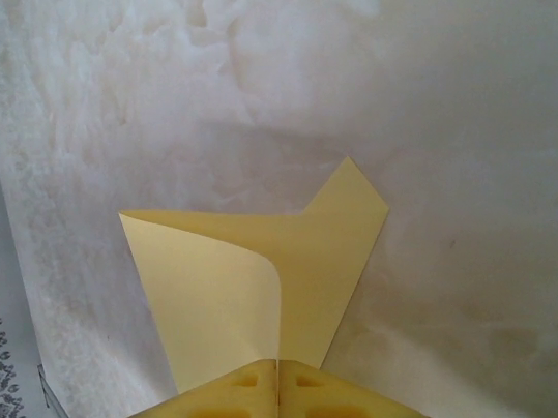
Camera-to-spot at (x=228, y=151) range? Roughly is fine. Spell it out.
one hundred forty-seven millimetres

What's the straight distance from the spot at (x=288, y=90) over to the spot at (x=130, y=1)? Roughly is fine. Spell it out.
one hundred eight millimetres

Tell me the distance between the camera and the spot at (x=130, y=1). Roughly is fine. Spell it out.
one hundred eighty-one millimetres

Does the spot at (x=511, y=146) appear deeper in the image than the spot at (x=446, y=417)? Return a boolean.
false

